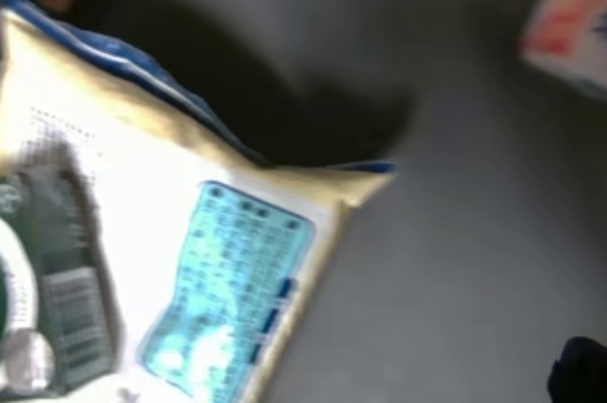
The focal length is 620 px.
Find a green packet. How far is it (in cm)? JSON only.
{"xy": [2, 278], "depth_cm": 17.3}
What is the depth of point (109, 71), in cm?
18.5
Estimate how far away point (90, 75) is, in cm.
18.2
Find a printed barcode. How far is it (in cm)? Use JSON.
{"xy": [82, 348], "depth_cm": 17.2}
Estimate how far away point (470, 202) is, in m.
0.188
